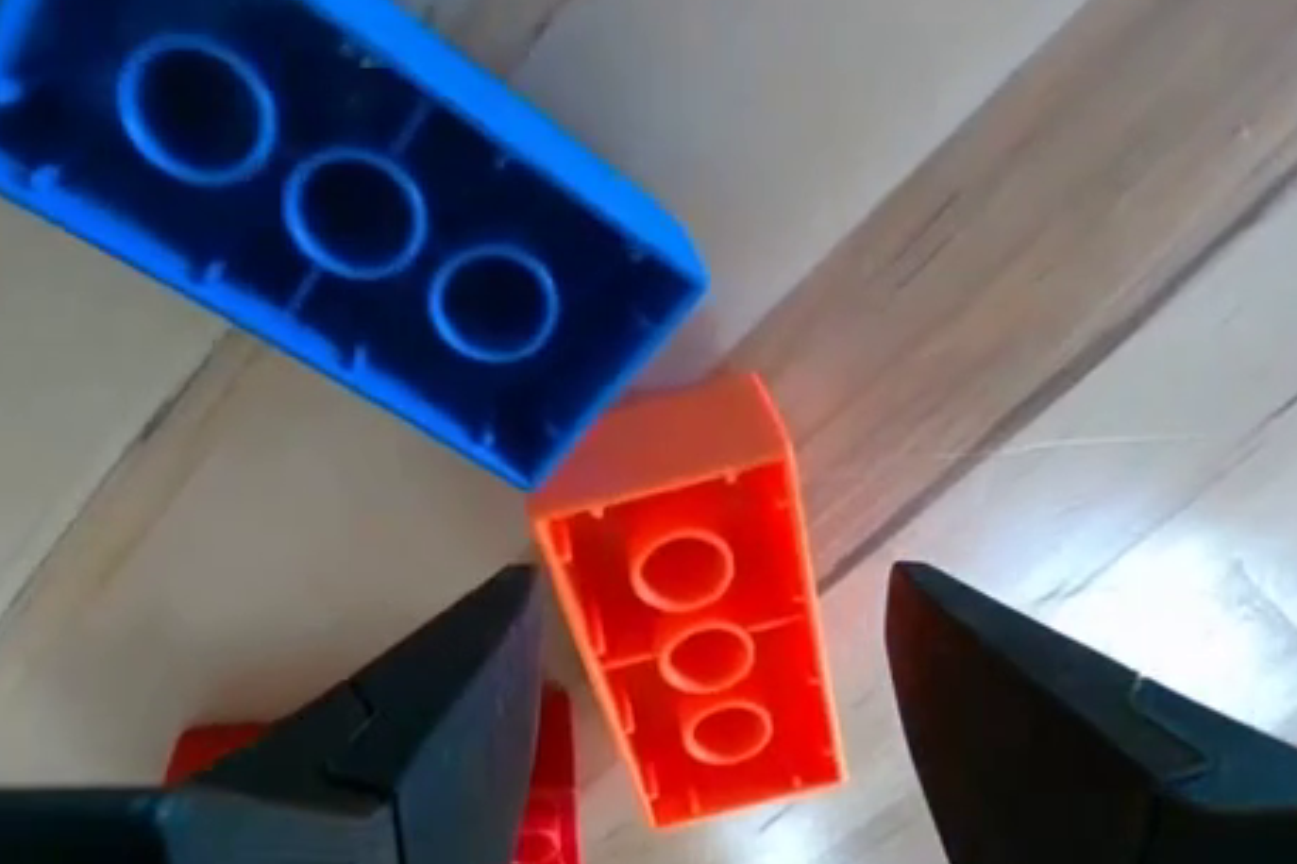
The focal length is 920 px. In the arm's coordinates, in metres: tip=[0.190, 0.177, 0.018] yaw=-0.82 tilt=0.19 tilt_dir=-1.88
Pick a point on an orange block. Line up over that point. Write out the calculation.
Orange block: at (666, 508)
Going straight down, the gripper lands at: (715, 560)
Gap right in the picture ≈ -0.006 m
Gap up in the picture ≈ 0.007 m
Picture right, in the arm's axes = (cos(yaw), sin(yaw)) = (cos(-0.82), sin(-0.82)) = (0.682, -0.731)
Picture up, in the arm's axes = (-sin(yaw), cos(yaw)) = (0.731, 0.682)
Move = gap right * picture right + gap up * picture up = -0.006 * (0.682, -0.731) + 0.007 * (0.731, 0.682) = (0.001, 0.009) m
New position = tip + move = (0.190, 0.177) + (0.001, 0.009) = (0.191, 0.186) m
Distance to move = sqrt(0.001^2 + 0.009^2) = 0.009 m
Lined up already (within 0.02 m)? 0.009 < 0.02, so yes
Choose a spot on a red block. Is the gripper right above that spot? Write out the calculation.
Red block: at (547, 851)
Going straight down, the gripper lands at: (715, 560)
Gap right in the picture ≈ -0.024 m
Gap up in the picture ≈ -0.057 m
Picture right, in the arm's axes = (cos(yaw), sin(yaw)) = (cos(-0.82), sin(-0.82)) = (0.682, -0.731)
Picture up, in the arm's axes = (-sin(yaw), cos(yaw)) = (0.731, 0.682)
Move = gap right * picture right + gap up * picture up = -0.024 * (0.682, -0.731) + (-0.057) * (0.731, 0.682) = (-0.058, -0.021) m
New position = tip + move = (0.190, 0.177) + (-0.058, -0.021) = (0.132, 0.156) m
Distance to move = sqrt((-0.058)^2 + (-0.021)^2) = 0.062 m
Lined up (within 0.02 m)? 0.062 >= 0.02, so no
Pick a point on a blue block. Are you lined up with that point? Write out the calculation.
Blue block: at (213, 106)
Going straight down, the gripper lands at: (715, 560)
Gap right in the picture ≈ -0.049 m
Gap up in the picture ≈ 0.056 m
Picture right, in the arm's axes = (cos(yaw), sin(yaw)) = (cos(-0.82), sin(-0.82)) = (0.682, -0.731)
Picture up, in the arm's axes = (-sin(yaw), cos(yaw)) = (0.731, 0.682)
Move = gap right * picture right + gap up * picture up = -0.049 * (0.682, -0.731) + 0.056 * (0.731, 0.682) = (0.008, 0.074) m
New position = tip + move = (0.190, 0.177) + (0.008, 0.074) = (0.198, 0.251) m
Distance to move = sqrt(0.008^2 + 0.074^2) = 0.074 m
Lined up (within 0.02 m)? 0.074 >= 0.02, so no
